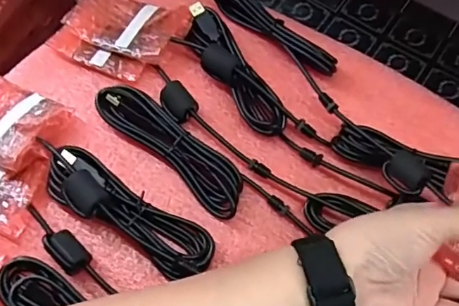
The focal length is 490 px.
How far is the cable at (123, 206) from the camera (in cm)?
37.1
